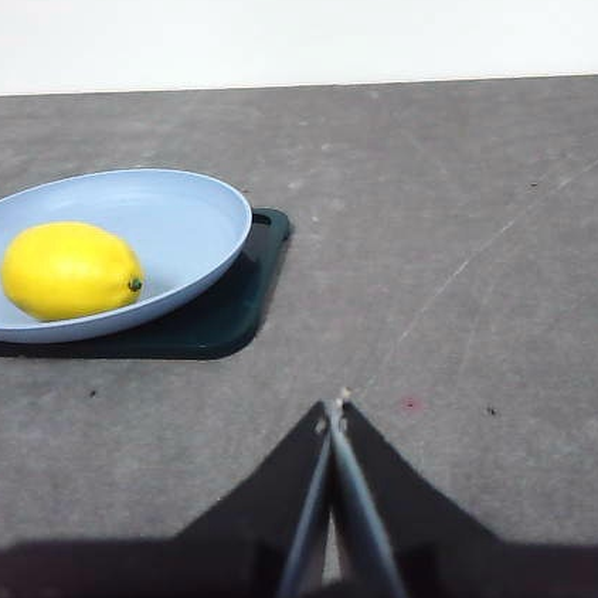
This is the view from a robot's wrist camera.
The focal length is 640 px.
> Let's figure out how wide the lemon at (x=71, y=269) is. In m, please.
~0.07 m
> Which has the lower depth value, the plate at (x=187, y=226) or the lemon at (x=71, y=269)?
the lemon
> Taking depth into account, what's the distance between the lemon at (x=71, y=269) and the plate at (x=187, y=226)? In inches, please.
~5 in
